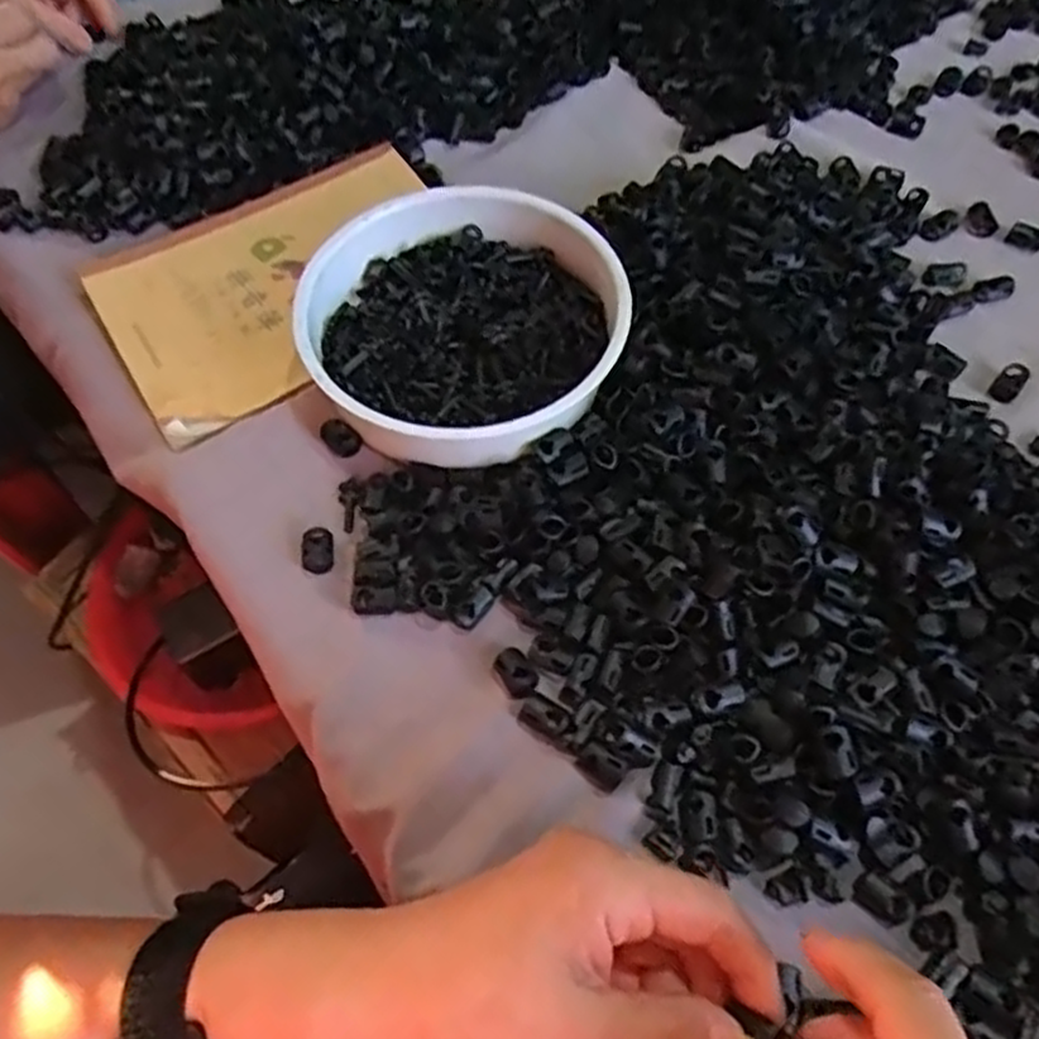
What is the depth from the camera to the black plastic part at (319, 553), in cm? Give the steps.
Opposite edges: (317, 526), (317, 575)
True size parallel to the image plane: about 2.3 cm
Apparent size = 575 - 526 = 49 px
Focal length: about 850 px
Distance from the camera = focal length * true size / apparent size = 850 * 2.3 / 49 = 39.9 cm
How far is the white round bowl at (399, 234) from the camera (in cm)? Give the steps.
Opposite edges: (292, 322), (632, 322)
True size parallel to the image plane: about 17.8 cm
Apparent size = 632 - 292 = 340 px
Distance from the camera = focal length * true size / apparent size = 850 * 17.8 / 340 = 44.5 cm
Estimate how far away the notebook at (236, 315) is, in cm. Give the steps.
Opposite edges: (109, 339), (423, 183)
True size parallel to the image plane: about 20.4 cm
Apparent size = sqrt((423 - 109)^2 + (339 - 183)^2) = 351 px
Distance from the camera = focal length * true size / apparent size = 850 * 20.4 / 351 = 49.4 cm
